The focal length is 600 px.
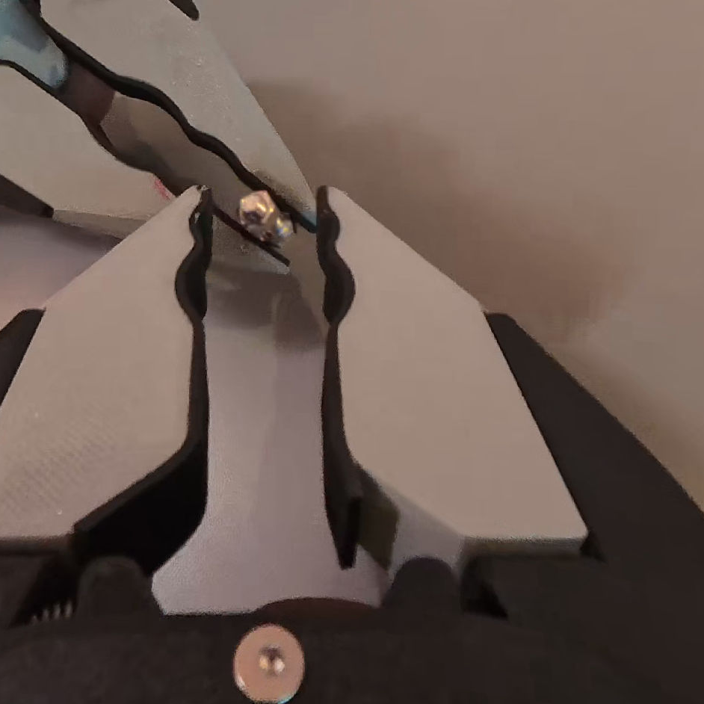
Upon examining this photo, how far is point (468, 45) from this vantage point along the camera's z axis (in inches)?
9.15

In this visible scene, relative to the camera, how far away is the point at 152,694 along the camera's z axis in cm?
5.1

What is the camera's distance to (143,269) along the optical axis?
3.87 inches

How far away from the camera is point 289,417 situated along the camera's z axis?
0.639 ft

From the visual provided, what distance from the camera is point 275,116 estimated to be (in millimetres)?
239

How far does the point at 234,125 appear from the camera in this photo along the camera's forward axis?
0.15 metres

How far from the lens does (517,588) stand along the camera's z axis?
0.07 meters

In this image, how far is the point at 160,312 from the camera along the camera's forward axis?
9.0cm

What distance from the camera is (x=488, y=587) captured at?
0.07 meters
